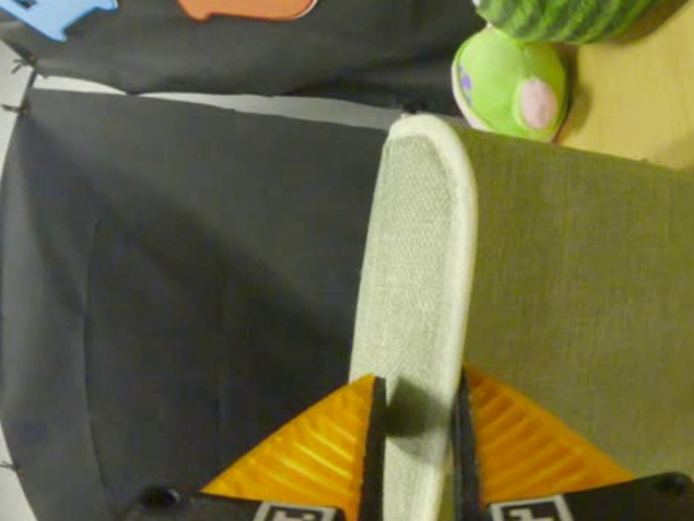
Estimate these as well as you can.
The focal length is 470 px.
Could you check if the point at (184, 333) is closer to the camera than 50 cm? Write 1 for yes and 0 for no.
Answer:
0
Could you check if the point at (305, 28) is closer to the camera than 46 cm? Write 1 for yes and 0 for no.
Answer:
0
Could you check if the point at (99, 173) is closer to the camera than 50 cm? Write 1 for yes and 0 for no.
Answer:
0
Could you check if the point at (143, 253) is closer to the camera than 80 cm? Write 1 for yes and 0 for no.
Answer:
0
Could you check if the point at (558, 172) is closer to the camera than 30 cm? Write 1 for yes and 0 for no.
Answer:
1
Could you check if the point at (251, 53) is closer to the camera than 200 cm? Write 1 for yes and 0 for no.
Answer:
1
